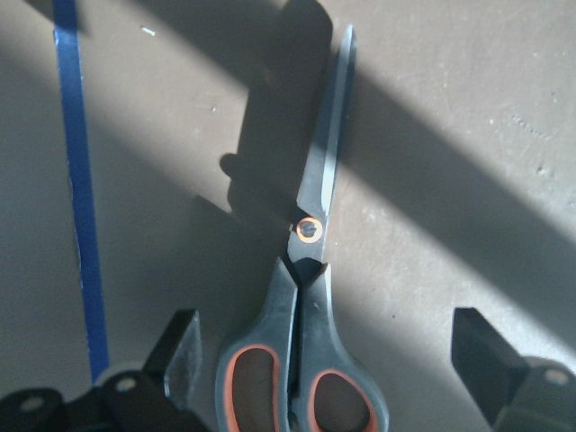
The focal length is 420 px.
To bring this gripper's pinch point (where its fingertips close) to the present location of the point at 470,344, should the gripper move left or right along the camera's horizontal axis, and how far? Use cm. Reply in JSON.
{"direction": "right", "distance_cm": 4.2}

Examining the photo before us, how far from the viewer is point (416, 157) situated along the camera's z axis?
0.563ft

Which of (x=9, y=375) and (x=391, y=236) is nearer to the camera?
(x=391, y=236)

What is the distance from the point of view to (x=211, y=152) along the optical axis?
178mm

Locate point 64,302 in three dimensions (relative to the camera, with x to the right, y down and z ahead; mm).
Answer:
(-109, 41, 197)

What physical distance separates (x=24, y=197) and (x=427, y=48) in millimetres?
184

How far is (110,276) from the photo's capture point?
19.3 cm

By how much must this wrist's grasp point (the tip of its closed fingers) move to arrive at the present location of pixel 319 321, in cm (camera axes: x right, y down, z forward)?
(-0.1, 0.6, 1.7)

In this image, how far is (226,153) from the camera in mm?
178

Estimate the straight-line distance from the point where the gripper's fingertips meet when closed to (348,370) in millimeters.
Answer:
36

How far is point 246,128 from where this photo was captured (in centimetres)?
17.5

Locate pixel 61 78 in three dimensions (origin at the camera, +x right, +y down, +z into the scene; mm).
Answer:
(-99, -58, 177)

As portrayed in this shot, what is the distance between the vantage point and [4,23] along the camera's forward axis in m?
0.17

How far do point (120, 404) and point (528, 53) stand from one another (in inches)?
7.02

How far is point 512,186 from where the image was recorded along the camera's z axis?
6.72 inches

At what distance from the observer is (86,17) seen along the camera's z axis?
172 mm

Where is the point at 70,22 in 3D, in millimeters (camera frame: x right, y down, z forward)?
(-93, -80, 173)

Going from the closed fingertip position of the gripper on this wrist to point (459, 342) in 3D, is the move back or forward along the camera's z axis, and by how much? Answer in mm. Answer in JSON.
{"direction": "back", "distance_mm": 21}

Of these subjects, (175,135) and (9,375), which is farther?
(9,375)

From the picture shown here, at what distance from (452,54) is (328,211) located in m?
0.08

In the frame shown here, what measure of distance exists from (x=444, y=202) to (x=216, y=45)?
0.370 feet

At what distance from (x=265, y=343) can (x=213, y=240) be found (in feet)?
0.16

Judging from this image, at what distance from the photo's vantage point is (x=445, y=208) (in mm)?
174

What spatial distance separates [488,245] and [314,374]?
9.2 centimetres

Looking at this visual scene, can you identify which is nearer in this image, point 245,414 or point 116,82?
point 116,82
